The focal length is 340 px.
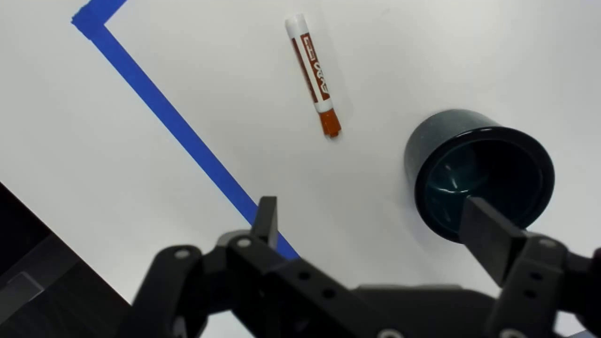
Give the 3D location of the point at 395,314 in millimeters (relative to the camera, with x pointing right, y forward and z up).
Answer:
(23, 85, -35)

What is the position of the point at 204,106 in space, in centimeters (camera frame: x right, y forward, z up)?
(-10.3, 36.4, 6.7)

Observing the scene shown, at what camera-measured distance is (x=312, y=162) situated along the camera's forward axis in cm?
37.4

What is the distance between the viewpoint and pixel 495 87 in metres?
0.32

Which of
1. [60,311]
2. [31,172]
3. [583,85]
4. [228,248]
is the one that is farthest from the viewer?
[60,311]

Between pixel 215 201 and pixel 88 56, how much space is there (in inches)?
7.93

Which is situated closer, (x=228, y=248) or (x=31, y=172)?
(x=228, y=248)

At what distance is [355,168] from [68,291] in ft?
5.47

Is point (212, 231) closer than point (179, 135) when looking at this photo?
No

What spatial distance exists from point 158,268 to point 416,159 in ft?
0.81

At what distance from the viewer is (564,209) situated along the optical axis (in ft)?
1.17

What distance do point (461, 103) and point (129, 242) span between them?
1.387ft

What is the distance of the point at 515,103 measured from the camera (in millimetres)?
327

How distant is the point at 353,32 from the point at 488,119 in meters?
0.14

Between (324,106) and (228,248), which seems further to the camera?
(324,106)

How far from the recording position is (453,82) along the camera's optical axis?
327mm

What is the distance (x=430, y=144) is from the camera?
283 mm

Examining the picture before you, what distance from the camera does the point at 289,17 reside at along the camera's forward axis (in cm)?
32.3

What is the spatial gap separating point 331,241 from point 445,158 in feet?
0.52

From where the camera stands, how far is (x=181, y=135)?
1.243 feet

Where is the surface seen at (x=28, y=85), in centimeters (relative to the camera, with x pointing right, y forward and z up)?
(-30.0, 37.7, 9.3)

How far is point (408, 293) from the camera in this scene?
3.73 inches

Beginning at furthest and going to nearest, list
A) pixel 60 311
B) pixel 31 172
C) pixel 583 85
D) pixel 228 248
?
pixel 60 311 → pixel 31 172 → pixel 583 85 → pixel 228 248
